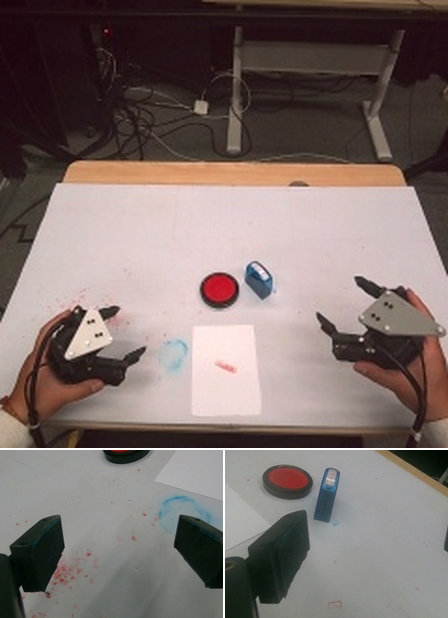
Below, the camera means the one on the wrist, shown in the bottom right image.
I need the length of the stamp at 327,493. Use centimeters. 7 cm.
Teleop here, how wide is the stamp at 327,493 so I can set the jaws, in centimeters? 2 cm.
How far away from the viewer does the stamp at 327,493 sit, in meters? 0.22 m.
